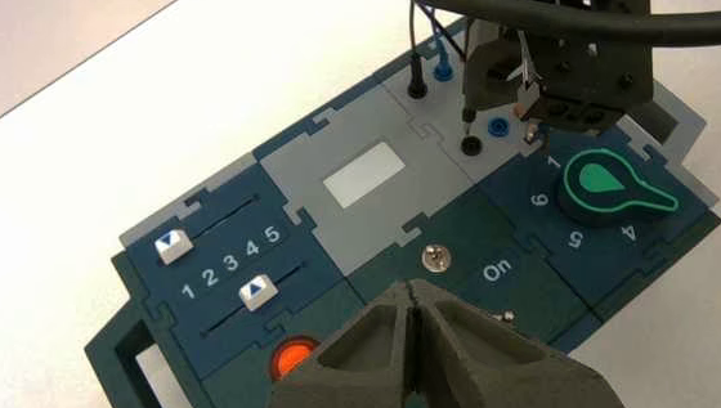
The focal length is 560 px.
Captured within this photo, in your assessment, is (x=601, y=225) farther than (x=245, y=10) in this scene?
No

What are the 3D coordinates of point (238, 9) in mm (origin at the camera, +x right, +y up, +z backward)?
(-109, 175, -505)

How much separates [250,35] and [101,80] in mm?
134

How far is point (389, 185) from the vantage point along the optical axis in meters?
0.353

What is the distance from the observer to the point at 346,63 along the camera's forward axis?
469 mm

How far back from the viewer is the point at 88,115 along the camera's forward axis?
0.472m

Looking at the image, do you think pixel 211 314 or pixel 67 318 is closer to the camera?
pixel 211 314

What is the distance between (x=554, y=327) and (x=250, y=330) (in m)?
0.172

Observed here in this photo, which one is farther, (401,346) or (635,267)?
(635,267)

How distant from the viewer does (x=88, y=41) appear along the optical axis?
49.4cm

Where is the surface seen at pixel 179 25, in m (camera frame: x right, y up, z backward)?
(-0.161, 0.160, -0.504)

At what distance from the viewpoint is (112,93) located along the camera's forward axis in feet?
1.571

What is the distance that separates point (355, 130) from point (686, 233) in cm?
21.1

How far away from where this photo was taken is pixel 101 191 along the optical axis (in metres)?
0.441

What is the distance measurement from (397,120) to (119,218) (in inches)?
8.95

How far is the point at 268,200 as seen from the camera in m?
0.355

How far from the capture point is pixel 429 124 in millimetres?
368

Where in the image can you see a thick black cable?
(653, 30)
